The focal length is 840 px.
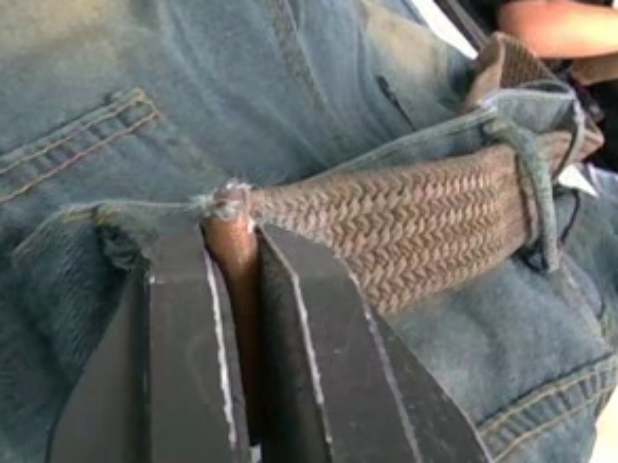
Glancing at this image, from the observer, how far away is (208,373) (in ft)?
0.22

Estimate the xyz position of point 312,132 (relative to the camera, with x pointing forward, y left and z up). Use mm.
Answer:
(273, 0, 32)

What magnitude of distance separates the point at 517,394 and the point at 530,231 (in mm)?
62

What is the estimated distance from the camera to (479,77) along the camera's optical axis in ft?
1.43

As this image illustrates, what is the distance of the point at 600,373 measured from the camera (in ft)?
0.85

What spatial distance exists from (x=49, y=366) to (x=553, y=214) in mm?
200

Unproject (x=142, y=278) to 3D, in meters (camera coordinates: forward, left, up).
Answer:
(0.083, 0.017, -0.005)

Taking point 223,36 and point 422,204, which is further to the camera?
point 223,36

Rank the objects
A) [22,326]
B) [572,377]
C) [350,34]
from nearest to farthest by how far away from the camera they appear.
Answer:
[22,326] < [572,377] < [350,34]

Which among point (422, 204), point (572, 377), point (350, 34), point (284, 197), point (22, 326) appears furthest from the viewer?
point (350, 34)

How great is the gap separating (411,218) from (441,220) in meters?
0.01

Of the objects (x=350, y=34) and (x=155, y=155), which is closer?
(x=155, y=155)

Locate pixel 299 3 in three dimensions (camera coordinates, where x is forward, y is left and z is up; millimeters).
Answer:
(316, 4, 86)

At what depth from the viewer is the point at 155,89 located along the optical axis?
213 mm

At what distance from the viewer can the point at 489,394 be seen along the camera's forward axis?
0.716 ft

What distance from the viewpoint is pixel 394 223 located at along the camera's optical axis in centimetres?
19.0

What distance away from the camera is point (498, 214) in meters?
0.24

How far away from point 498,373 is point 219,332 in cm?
16.4

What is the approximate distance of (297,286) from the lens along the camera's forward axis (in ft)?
0.27

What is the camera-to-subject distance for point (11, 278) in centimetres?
13.8

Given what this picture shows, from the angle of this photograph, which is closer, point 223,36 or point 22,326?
point 22,326

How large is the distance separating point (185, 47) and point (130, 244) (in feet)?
0.38

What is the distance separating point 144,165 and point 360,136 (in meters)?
0.13
